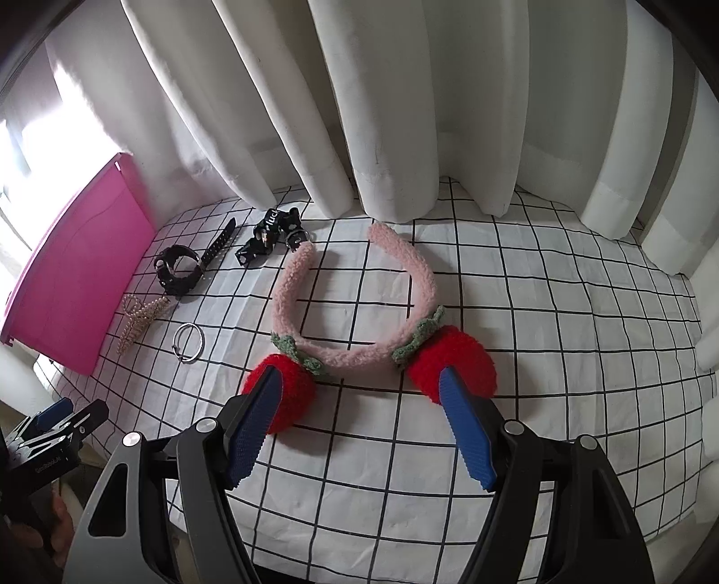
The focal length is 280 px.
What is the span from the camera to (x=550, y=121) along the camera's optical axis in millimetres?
204

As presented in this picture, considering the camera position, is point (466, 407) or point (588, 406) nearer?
point (466, 407)

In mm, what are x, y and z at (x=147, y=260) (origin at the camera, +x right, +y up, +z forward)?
(-378, 81, 377)

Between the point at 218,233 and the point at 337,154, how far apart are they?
0.209m

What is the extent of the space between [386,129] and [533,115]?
179 mm

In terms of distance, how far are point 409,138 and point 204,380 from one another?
0.304 meters

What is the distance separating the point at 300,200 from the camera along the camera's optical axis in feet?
1.171

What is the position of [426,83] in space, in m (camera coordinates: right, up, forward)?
(0.059, 0.200, 0.184)

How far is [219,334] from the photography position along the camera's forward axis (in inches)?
10.26

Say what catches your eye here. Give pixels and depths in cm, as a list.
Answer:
- table (561, 315): 20.8 cm
- pink fuzzy headband (351, 310): 25.2 cm

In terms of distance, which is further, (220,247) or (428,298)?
(220,247)

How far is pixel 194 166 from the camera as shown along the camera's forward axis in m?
0.362

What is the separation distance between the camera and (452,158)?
30.2cm

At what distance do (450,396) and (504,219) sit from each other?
0.262 m

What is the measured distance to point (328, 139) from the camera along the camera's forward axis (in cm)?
25.5

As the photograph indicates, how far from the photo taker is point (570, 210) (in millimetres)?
274

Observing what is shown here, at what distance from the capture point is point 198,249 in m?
0.351

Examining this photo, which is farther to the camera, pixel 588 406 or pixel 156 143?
pixel 156 143
